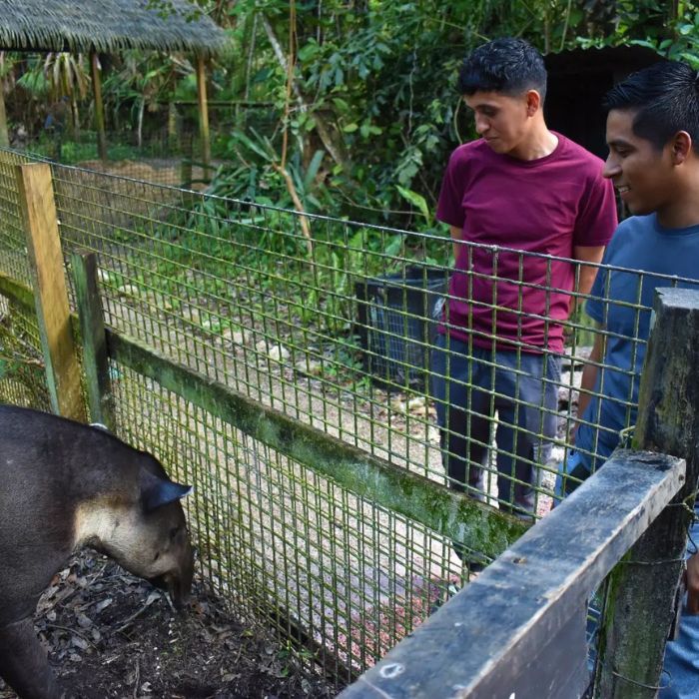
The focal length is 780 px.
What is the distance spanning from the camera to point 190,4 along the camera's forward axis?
13477mm

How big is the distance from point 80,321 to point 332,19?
304 inches

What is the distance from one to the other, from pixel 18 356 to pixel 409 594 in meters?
3.35

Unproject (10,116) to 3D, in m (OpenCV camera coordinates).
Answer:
(-9.44, -6.49, 21.62)

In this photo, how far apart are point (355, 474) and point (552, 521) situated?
1.22 meters

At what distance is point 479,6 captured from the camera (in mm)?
8719

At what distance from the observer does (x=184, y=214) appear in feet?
9.94

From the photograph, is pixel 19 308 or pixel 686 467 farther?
pixel 19 308

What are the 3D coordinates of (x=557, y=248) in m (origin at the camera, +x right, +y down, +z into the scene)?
(0.80, -0.39, 2.99)

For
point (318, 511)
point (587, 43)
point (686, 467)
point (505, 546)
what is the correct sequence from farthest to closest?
point (587, 43)
point (318, 511)
point (505, 546)
point (686, 467)

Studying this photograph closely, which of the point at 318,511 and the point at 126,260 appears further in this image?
the point at 126,260

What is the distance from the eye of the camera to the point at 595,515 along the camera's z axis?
1.24 metres

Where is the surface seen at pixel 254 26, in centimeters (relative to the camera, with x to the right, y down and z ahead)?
(-148, -500, 1202)

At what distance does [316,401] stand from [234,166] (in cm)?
655

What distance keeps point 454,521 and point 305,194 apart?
319 inches

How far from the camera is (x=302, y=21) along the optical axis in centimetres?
1024

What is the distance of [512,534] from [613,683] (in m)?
0.41

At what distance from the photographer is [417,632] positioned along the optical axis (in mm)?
919

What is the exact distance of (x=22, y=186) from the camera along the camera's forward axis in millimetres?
3871

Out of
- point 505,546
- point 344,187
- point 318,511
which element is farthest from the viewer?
point 344,187

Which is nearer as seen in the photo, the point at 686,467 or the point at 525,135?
the point at 686,467

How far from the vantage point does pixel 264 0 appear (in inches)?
364

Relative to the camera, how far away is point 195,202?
315cm
